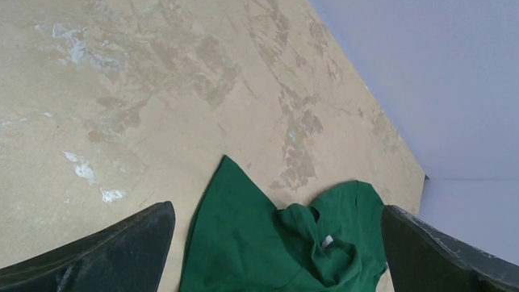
Distance from the end of the fingers to the green cloth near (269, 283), please. Report lengths in centimetres. Roughly is fine. Say it as you would aloud.
thirty-one centimetres
